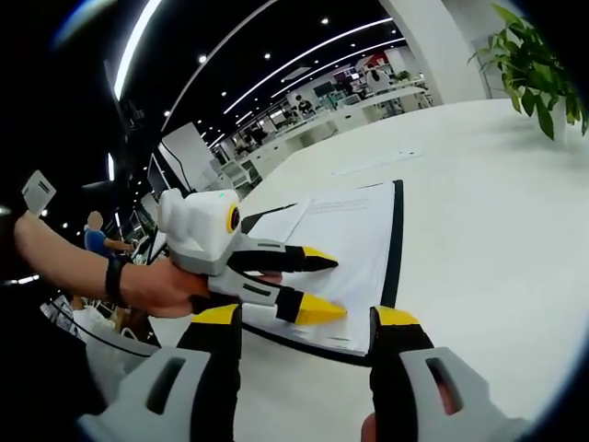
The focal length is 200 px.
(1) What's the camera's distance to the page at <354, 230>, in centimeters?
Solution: Roughly 28.1cm.
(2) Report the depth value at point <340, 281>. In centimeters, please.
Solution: Roughly 21.9cm.
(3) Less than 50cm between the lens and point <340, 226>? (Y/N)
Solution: Y.
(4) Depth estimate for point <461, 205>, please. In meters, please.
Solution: Roughly 0.207m.
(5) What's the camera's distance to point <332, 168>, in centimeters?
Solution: Roughly 58.4cm.
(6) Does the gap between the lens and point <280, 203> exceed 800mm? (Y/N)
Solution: N.
